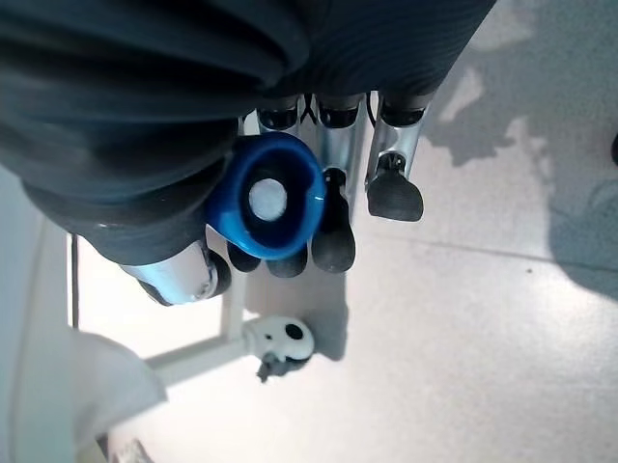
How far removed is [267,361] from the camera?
1.792 ft

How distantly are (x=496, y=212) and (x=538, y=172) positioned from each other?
6.3 cm

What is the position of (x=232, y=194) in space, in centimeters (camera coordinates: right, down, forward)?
(-1.5, -1.2, 7.2)

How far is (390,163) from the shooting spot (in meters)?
0.132

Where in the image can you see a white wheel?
(281, 338)

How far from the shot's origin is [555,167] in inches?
14.26

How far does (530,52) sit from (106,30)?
19.24 inches

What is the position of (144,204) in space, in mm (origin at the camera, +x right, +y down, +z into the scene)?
(-29, -8, 60)

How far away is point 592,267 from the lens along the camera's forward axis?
0.358m

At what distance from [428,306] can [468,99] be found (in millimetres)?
288

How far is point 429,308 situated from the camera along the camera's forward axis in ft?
1.496

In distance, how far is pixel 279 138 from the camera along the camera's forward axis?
3.24 inches

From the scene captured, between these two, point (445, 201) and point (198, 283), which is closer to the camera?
point (198, 283)

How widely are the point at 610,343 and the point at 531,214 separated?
17.5 centimetres

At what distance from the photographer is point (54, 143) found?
0.147 feet

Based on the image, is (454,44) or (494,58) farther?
(494,58)

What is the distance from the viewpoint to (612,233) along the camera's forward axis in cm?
34.3

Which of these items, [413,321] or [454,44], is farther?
[413,321]
